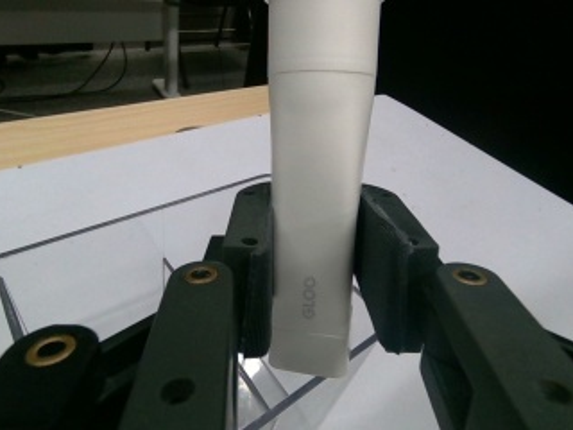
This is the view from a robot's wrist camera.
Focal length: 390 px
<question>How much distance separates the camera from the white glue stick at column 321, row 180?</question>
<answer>about 93 mm</answer>
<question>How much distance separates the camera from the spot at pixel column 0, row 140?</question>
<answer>about 308 mm</answer>
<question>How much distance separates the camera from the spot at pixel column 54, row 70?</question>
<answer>about 1534 mm</answer>
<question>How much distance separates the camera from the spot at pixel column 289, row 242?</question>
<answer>about 98 mm</answer>
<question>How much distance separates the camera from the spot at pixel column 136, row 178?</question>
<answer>about 274 mm</answer>
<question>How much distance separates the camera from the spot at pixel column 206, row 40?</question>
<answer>about 2165 mm</answer>
